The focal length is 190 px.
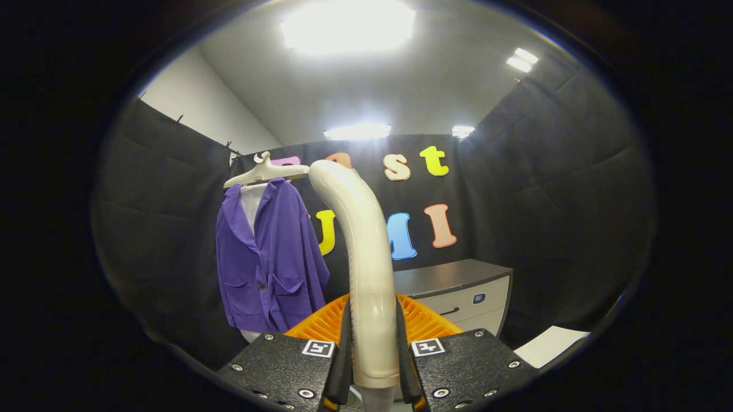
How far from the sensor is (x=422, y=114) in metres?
2.663

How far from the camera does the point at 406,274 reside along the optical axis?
699 mm

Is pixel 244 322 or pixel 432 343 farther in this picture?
pixel 244 322

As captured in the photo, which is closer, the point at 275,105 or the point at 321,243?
the point at 321,243

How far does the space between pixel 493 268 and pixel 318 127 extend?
3389mm

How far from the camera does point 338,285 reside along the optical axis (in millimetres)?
1005

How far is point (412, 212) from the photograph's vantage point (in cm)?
113.6

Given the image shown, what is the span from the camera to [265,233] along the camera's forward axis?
0.503m

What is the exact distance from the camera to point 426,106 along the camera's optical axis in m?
2.442

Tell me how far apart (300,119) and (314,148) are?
199.4cm

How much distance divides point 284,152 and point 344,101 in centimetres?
174.8

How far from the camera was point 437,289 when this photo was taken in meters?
0.468

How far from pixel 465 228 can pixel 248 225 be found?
1.161 meters

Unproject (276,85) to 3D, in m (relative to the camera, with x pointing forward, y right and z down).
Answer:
(1.631, -1.261, -1.916)

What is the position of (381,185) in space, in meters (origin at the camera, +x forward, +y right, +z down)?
(1.189, 0.049, -0.208)

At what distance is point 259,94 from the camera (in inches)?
66.83

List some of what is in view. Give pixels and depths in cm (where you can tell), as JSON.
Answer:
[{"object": "grey cabinet", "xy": [458, 292], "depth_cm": 45.3}, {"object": "steamer handle", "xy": [366, 274], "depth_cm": 11.5}, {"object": "white hanger", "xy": [264, 171]}, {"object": "purple jacket", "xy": [269, 257], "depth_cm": 47.2}]

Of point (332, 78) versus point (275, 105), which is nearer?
point (332, 78)
